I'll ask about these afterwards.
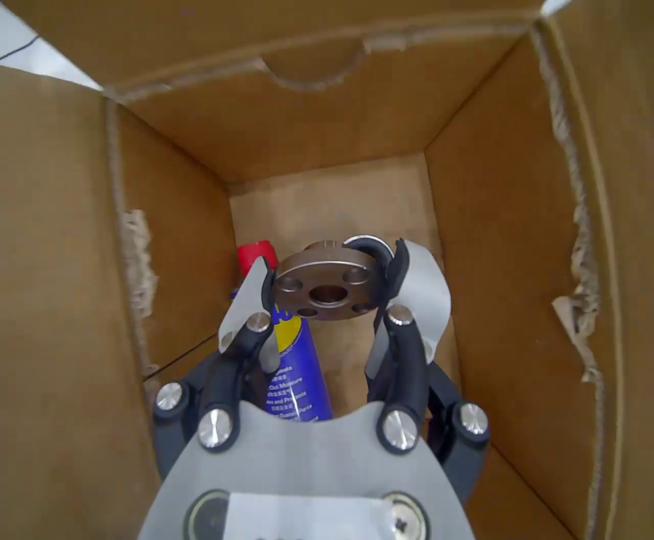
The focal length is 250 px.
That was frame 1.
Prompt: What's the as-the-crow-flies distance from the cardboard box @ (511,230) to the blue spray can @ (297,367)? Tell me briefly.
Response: About 7.4 inches, straight-line.

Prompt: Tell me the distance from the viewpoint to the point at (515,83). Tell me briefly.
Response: It's 4.9 inches away.

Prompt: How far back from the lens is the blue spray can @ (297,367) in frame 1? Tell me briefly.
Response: Its depth is about 8.0 inches.

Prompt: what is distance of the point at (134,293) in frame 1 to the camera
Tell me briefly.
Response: I'd estimate 4.9 inches.

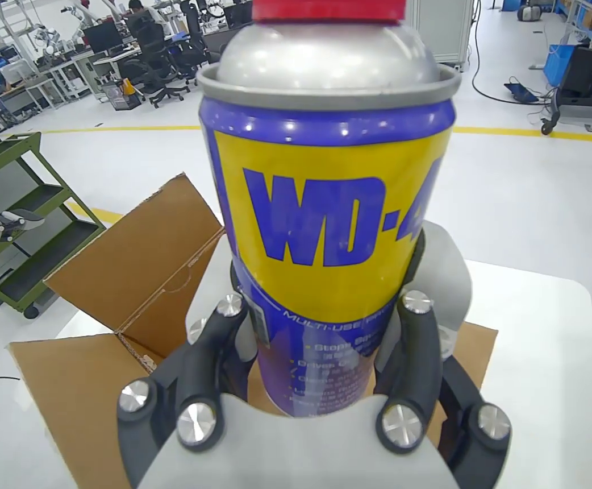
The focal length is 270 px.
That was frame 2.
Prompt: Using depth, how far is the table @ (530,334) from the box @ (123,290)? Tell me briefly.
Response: approx 24.6 inches

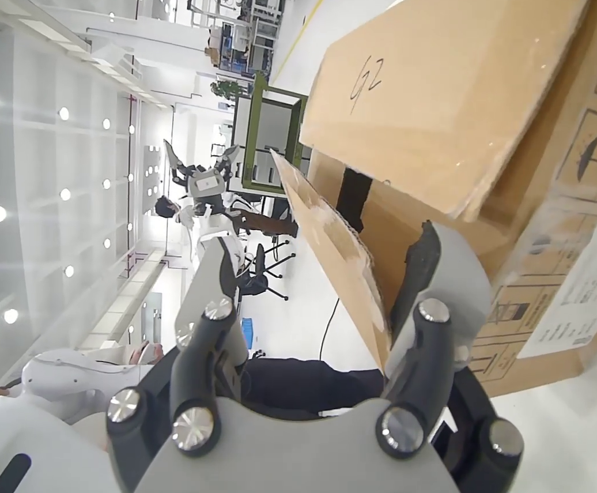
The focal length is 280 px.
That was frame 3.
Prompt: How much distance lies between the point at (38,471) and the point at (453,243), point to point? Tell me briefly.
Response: Close to 20.9 inches.

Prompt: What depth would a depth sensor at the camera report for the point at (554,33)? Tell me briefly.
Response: About 3.1 inches.

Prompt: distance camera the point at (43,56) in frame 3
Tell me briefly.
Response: Around 169.2 inches.

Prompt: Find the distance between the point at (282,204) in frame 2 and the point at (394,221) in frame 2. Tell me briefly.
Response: Looks like 1.1 inches.

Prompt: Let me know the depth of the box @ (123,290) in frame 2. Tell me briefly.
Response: 15.4 inches or so.

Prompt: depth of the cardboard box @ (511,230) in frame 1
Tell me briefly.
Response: Depth: 6.0 inches.

